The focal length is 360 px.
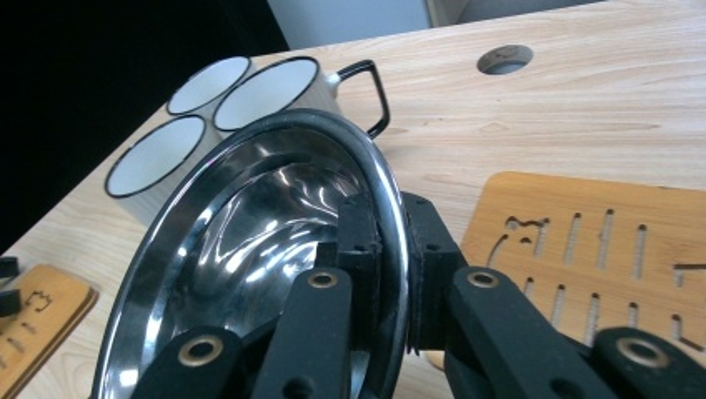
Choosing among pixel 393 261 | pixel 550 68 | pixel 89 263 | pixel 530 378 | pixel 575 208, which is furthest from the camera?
pixel 89 263

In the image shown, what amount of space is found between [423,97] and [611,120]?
0.512ft

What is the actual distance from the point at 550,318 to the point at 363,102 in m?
0.274

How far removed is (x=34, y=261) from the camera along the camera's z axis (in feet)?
1.406

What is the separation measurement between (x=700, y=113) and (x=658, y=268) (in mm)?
122

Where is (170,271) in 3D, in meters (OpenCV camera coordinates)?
(-0.090, 0.036, 0.180)

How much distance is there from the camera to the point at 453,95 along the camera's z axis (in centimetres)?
33.4

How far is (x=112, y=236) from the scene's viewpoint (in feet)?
1.309

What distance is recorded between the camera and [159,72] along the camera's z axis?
55.02 inches

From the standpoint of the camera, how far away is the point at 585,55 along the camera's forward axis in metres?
0.302

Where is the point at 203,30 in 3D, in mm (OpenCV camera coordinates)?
(-610, -698, 1485)

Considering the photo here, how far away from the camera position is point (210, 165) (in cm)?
18.1

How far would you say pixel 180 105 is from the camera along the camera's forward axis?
32.7 cm

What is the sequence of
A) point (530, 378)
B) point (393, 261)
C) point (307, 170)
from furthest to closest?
point (307, 170)
point (393, 261)
point (530, 378)

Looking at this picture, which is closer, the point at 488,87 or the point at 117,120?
the point at 488,87

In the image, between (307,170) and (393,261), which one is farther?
(307,170)

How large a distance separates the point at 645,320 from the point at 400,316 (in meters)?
0.158

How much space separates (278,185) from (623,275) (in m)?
0.181

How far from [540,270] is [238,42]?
162.6 centimetres

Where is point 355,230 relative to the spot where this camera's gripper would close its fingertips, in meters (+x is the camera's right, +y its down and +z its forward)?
(-0.008, 0.001, -0.025)

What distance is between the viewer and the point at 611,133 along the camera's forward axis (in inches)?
9.51

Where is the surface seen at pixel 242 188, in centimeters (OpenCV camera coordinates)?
(-5.6, -0.6, 18.6)

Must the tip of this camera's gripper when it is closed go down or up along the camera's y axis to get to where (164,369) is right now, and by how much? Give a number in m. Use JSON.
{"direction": "down", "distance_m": 0.019}

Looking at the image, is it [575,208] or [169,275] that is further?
[575,208]

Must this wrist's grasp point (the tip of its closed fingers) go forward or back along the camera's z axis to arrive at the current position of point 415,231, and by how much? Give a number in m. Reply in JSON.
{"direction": "back", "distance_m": 0.024}

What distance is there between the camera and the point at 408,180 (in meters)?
0.285

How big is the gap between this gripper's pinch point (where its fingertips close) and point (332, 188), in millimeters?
58
